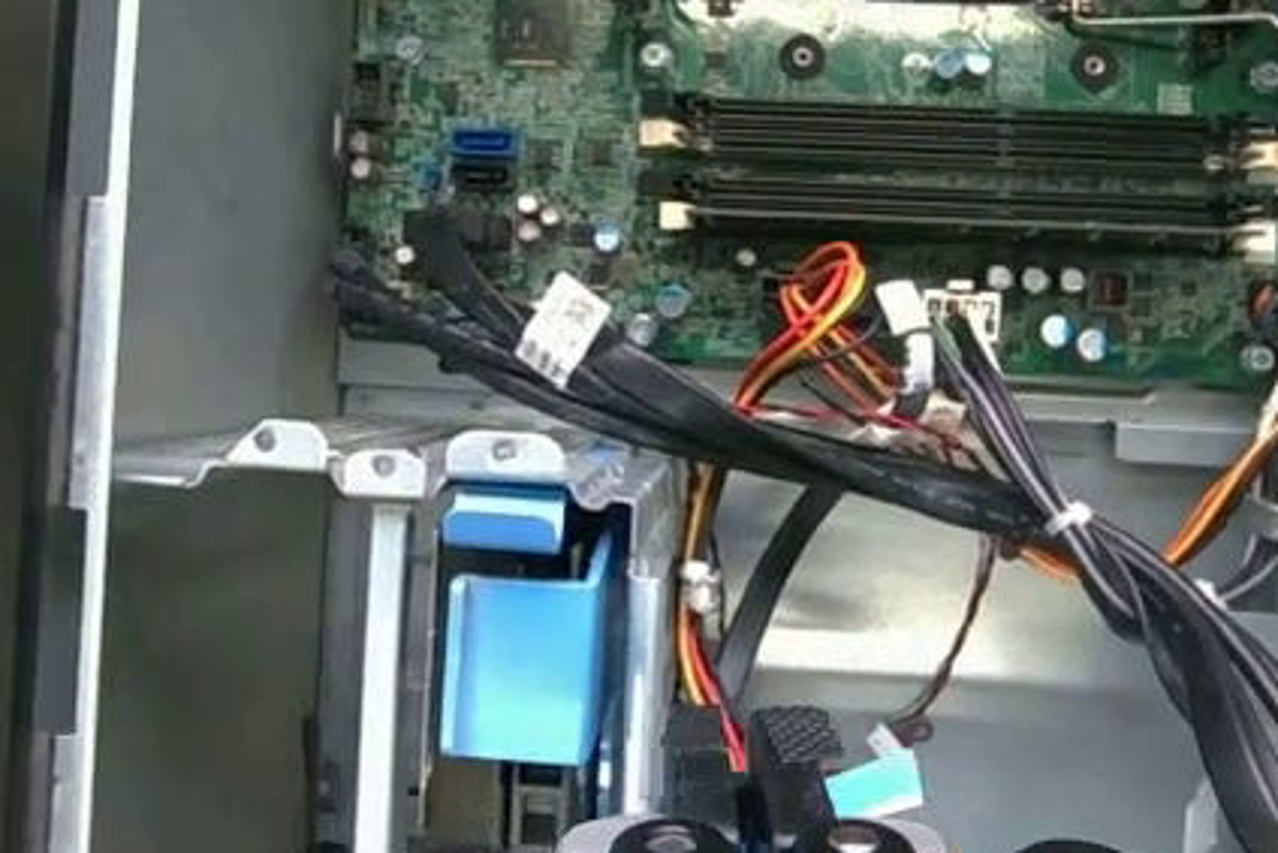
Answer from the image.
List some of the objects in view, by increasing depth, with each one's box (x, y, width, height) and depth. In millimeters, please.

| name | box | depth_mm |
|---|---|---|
| blue plastic drive bracket | [443, 485, 124, 70] | 171 |
| blue plastic drive bracket | [440, 534, 175, 232] | 173 |
| black cable bundle | [332, 214, 699, 323] | 244 |
| orange wire | [678, 241, 187, 531] | 273 |
| black cable bundle | [717, 485, 124, 217] | 278 |

